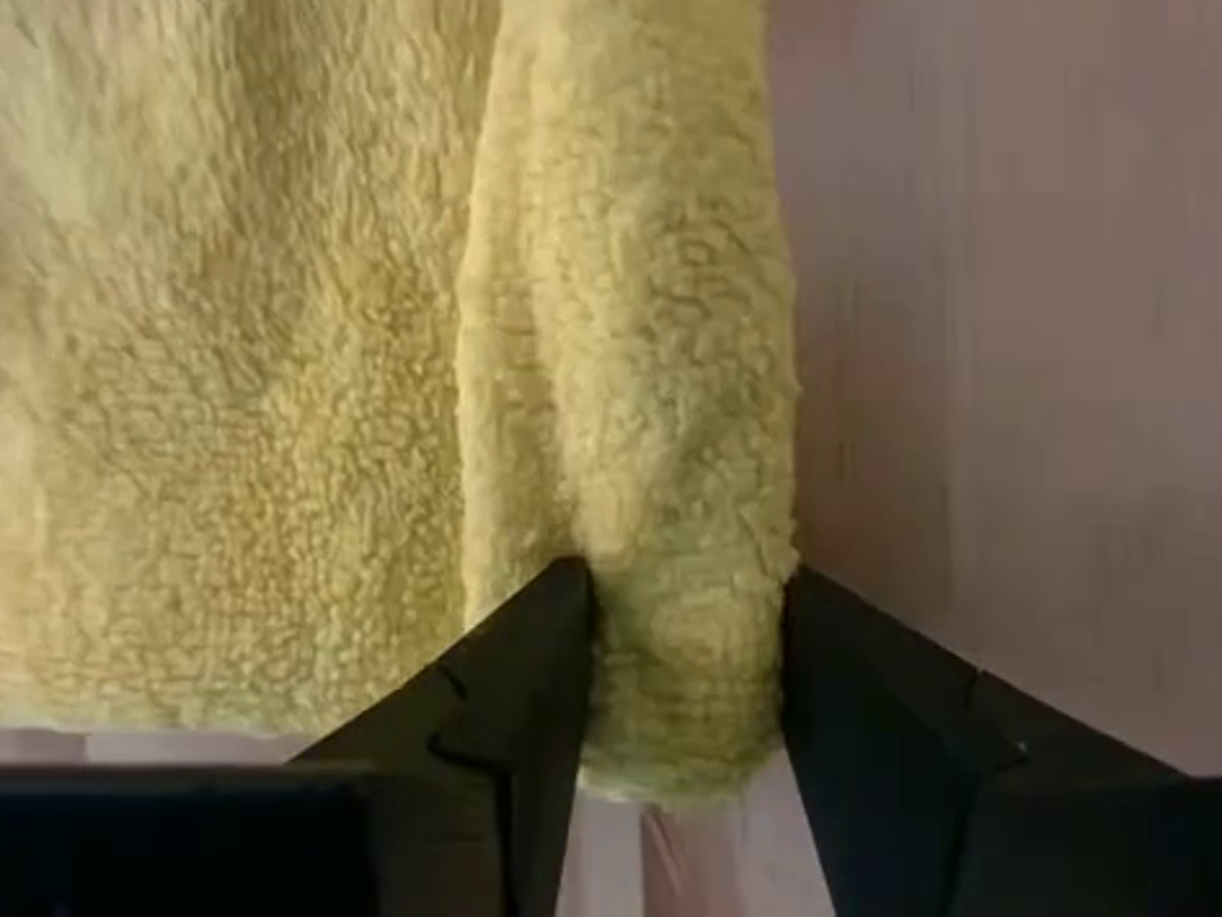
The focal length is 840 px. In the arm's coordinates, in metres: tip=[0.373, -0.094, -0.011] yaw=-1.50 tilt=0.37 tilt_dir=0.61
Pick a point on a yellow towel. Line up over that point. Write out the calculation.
Yellow towel: pixel (290, 293)
Spot straight below the gripper: (694, 605)
Gap right in the picture: about -0.054 m
Gap up in the picture: about 0.042 m
Picture right, in the arm's axes = (cos(yaw), sin(yaw)) = (cos(-1.50), sin(-1.50)) = (0.071, -0.997)
Picture up, in the arm's axes = (-sin(yaw), cos(yaw)) = (0.997, 0.071)
Move = gap right * picture right + gap up * picture up = -0.054 * (0.071, -0.997) + 0.042 * (0.997, 0.071) = (0.038, 0.057) m
Goal = tip + move = (0.373, -0.094) + (0.038, 0.057) = (0.411, -0.037) m
Distance to move = sqrt(0.038^2 + 0.057^2) = 0.069 m
Lined up to begin with (within 0.02 m)? 0.069 >= 0.02, so no
